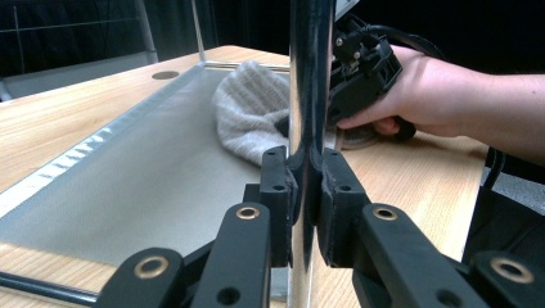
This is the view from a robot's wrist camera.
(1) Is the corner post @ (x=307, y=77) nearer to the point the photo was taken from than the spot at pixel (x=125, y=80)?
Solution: yep
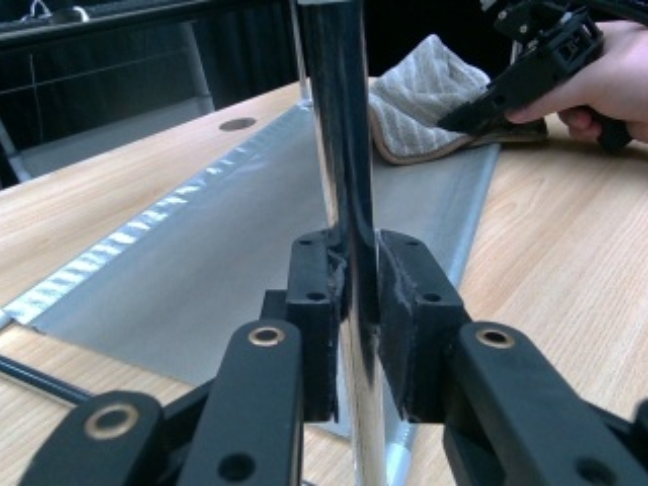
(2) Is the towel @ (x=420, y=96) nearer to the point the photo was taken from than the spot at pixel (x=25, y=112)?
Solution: yep
